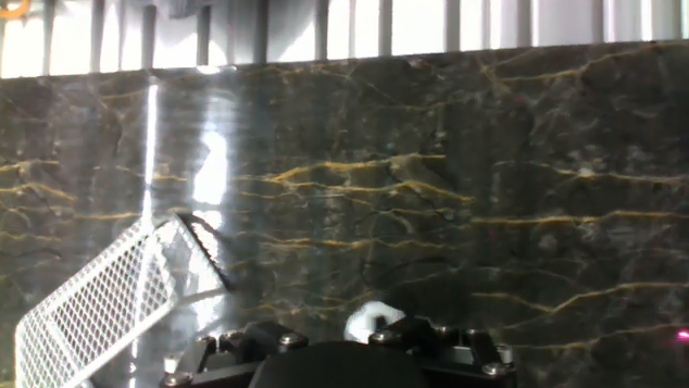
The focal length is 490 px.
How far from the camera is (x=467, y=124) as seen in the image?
284 millimetres

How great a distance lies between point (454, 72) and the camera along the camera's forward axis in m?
0.29

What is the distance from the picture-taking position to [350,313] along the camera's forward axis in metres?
0.29

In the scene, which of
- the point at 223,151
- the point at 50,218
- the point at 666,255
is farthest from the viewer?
the point at 50,218

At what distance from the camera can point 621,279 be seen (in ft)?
0.86

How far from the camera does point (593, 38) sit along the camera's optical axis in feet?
0.91

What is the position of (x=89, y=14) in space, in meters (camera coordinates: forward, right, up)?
(0.340, -0.176, 0.124)

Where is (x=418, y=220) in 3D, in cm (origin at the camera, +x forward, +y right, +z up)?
(28.5, 4.3, -1.5)

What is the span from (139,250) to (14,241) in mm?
99

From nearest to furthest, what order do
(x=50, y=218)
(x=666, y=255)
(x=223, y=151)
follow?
(x=666, y=255), (x=223, y=151), (x=50, y=218)

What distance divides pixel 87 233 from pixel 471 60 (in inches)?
10.55

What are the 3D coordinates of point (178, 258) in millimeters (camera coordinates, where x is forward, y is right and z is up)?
(305, -102, -40)

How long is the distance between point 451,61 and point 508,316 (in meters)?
0.15

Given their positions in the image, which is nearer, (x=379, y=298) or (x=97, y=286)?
(x=379, y=298)

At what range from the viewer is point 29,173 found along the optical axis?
1.113 feet

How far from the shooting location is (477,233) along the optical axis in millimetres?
278

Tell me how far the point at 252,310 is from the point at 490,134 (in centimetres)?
17.6

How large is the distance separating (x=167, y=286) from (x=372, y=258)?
0.11 m

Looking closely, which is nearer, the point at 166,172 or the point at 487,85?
the point at 487,85

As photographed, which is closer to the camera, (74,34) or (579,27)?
(579,27)

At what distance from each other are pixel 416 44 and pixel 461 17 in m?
0.03

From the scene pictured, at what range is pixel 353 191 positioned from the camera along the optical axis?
0.29 metres

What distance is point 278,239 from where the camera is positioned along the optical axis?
0.988 feet
